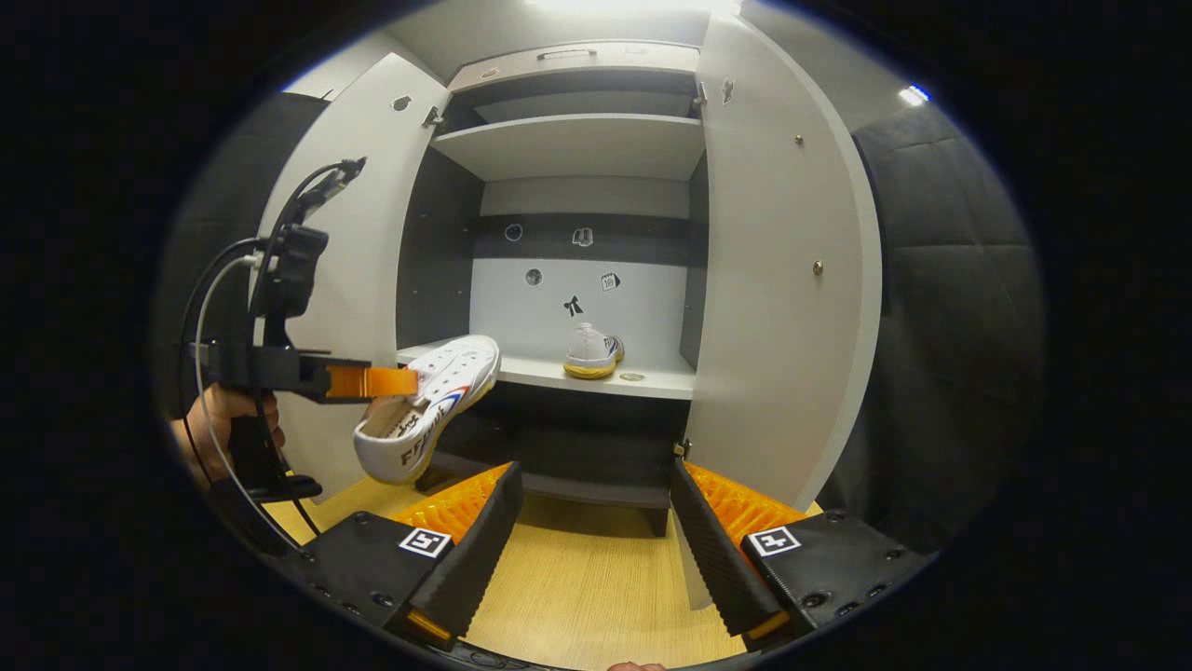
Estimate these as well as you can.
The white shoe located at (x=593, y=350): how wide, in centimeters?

roughly 6.9 centimeters

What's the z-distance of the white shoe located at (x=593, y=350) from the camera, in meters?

roughly 0.371 meters

